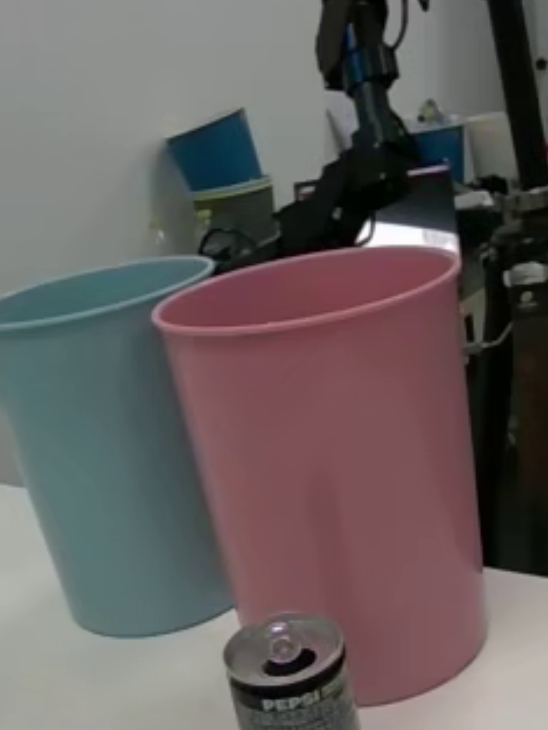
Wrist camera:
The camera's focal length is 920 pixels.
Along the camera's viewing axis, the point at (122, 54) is 214.3 cm out.
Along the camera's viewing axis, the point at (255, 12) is 250.0 cm out.
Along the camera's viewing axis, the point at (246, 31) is 247.7 cm out.
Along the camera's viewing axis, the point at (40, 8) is 197.2 cm out.
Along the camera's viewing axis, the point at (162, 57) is 224.2 cm out.
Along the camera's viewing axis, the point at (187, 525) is 58.3 cm out.
